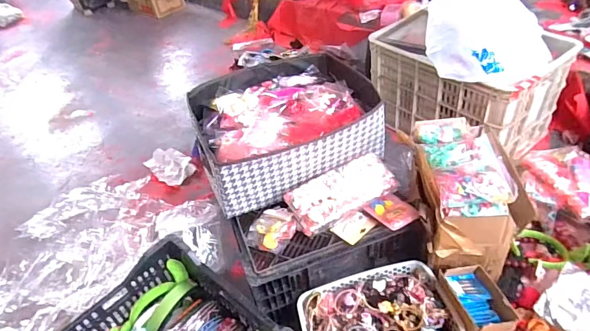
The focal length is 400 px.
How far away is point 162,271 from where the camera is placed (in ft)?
2.746

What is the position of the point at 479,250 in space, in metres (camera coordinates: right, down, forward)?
(0.365, 0.169, 0.801)

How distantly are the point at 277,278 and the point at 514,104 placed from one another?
0.746m

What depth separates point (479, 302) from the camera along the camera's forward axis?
0.797 metres

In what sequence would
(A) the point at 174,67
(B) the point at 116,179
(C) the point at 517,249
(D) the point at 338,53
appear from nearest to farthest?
(C) the point at 517,249
(B) the point at 116,179
(D) the point at 338,53
(A) the point at 174,67

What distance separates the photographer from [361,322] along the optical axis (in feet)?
2.557

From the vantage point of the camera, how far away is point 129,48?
2.268m

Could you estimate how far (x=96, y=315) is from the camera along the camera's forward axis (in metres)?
0.761

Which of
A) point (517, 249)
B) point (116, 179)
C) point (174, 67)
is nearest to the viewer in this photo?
point (517, 249)

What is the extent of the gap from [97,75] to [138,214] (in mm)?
1228

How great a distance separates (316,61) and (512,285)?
2.375ft

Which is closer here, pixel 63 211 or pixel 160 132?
pixel 63 211

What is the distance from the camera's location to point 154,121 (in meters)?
1.616

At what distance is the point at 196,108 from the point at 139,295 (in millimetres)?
454

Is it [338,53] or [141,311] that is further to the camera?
[338,53]

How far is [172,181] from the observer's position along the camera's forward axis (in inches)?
52.70

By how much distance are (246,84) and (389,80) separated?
50.2 cm

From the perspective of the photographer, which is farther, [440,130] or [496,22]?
[496,22]

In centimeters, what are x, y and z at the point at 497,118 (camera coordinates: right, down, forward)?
(53.2, -12.3, 105.9)

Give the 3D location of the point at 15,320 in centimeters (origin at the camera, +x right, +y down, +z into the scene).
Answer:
(-69.0, 38.2, 99.5)

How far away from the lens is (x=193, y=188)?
1.277 metres

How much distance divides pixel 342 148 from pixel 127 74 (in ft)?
5.057

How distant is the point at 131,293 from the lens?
0.808 m
